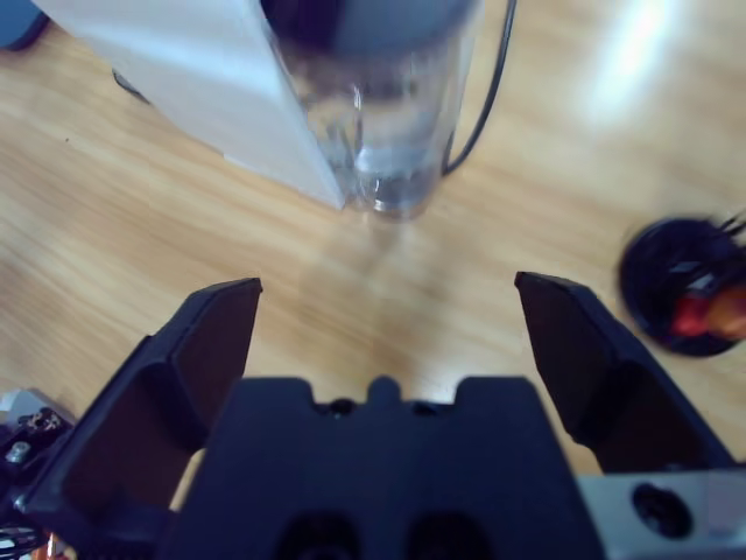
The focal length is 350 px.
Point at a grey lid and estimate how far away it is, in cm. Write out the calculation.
Position in the image: (335, 28)
Endpoints: (273, 29), (455, 29)
Size in the image = 455 − 273 = 182 px
True size ≈ 7.1 cm
Depth = focal length × true size ÷ size in the image = 350 × 7.1 ÷ 182 = 13.7 cm
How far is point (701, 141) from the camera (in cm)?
28.2
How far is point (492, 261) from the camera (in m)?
0.288
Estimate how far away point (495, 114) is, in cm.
30.0
